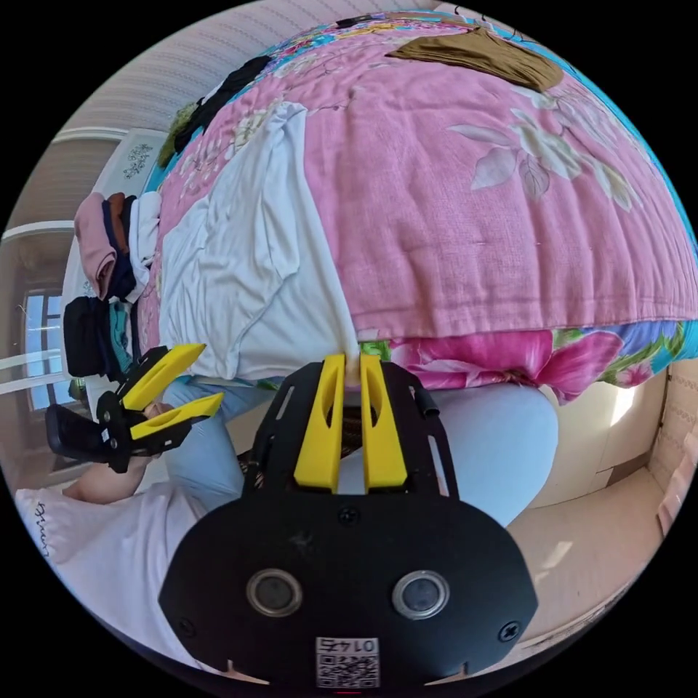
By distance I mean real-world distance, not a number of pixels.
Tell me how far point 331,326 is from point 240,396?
479 millimetres

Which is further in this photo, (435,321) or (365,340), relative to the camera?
(365,340)

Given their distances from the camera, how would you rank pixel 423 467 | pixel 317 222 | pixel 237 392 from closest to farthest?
pixel 423 467
pixel 317 222
pixel 237 392

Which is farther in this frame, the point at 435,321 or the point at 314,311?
the point at 314,311

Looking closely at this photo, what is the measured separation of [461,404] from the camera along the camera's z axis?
0.155 meters

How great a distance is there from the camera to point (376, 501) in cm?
4.7

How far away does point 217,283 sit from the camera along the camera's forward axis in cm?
20.5

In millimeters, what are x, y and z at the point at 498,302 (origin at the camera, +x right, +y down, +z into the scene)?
(93, -34, 105)

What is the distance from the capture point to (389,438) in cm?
7.0

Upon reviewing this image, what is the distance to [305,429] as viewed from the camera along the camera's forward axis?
0.241 ft

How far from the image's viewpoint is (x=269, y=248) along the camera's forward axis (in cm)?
15.1

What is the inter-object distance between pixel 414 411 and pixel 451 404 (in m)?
0.104

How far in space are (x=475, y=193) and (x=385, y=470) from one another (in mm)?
159

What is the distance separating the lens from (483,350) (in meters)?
0.124

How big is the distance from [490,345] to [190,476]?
0.477 metres

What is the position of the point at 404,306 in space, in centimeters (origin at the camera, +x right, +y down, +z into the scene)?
(3.7, -3.3, 13.1)

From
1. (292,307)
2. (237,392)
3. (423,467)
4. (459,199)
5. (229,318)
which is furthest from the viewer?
(237,392)

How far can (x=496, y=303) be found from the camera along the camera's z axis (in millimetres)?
106

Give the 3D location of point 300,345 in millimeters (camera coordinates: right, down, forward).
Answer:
(-41, -9, 168)

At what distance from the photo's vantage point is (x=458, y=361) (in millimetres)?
134

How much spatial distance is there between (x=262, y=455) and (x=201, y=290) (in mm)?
269

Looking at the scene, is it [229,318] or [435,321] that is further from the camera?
[229,318]

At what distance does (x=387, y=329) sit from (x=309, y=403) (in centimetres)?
8.6
